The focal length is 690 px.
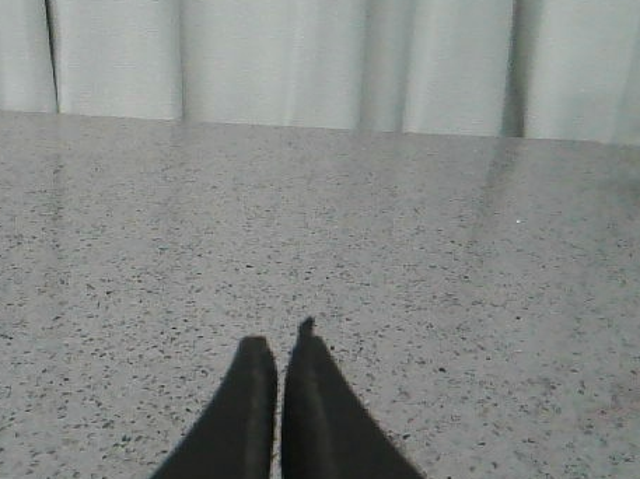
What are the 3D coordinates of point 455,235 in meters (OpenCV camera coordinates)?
(0.081, -0.002, 0.422)

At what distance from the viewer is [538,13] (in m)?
0.613

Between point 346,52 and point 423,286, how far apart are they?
0.957 feet

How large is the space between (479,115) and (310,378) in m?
0.570

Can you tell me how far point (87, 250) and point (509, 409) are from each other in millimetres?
219

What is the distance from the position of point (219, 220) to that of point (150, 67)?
0.225 m

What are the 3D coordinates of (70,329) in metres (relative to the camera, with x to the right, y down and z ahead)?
(-0.106, 0.038, 0.292)

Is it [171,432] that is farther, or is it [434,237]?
[434,237]

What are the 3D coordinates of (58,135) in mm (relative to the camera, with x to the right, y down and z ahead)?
(-205, -81, 528)

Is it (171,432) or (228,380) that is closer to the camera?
(228,380)

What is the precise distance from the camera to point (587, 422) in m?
0.274

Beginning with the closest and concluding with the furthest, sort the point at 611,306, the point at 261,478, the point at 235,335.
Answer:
the point at 261,478
the point at 235,335
the point at 611,306

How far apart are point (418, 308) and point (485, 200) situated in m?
0.169

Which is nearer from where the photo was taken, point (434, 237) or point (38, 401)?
point (38, 401)

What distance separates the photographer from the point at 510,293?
36.2 centimetres

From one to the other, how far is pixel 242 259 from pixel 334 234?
65 mm

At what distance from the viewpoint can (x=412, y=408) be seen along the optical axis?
27.0cm

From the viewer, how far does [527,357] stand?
12.17 inches

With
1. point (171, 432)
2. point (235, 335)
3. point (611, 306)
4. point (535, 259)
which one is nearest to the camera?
point (171, 432)

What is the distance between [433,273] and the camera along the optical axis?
14.67 inches

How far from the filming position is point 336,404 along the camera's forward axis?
91mm

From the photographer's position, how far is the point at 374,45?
2.013ft

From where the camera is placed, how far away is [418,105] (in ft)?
2.026
